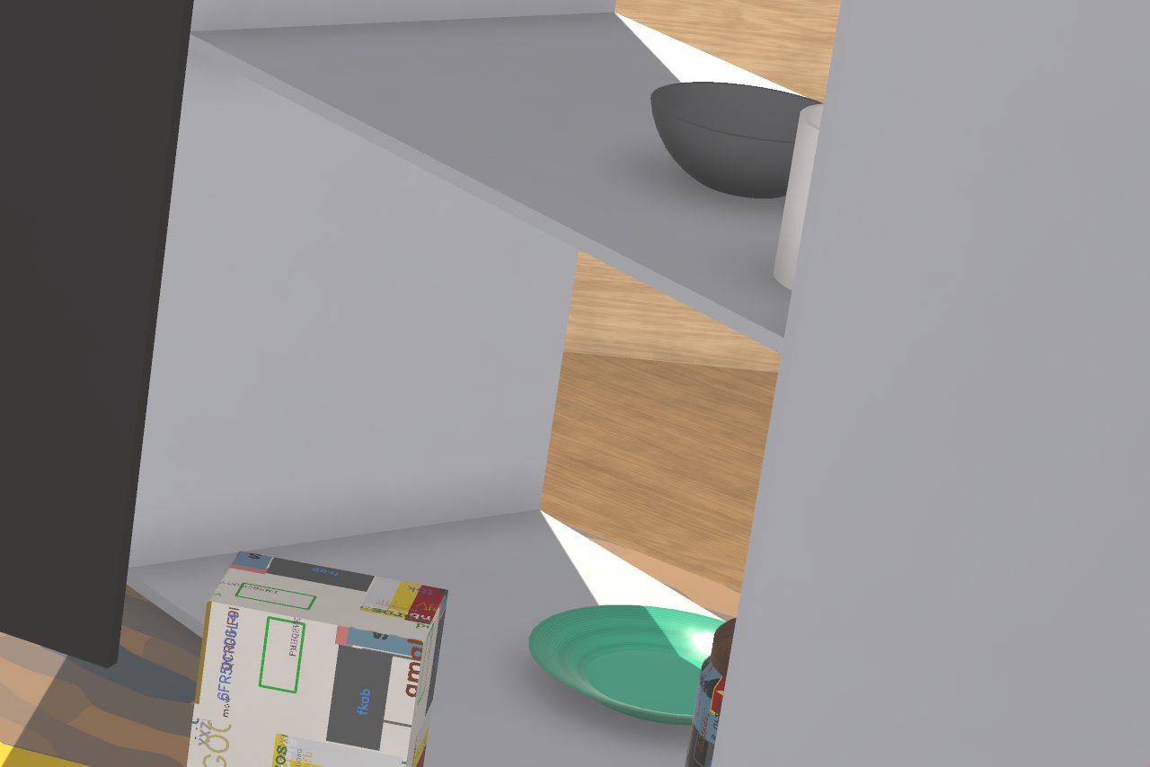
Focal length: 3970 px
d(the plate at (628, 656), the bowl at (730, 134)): 0.38m
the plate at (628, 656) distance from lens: 2.21m
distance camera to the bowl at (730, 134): 1.95m
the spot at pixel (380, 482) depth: 2.33m
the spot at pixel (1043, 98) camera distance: 1.82m
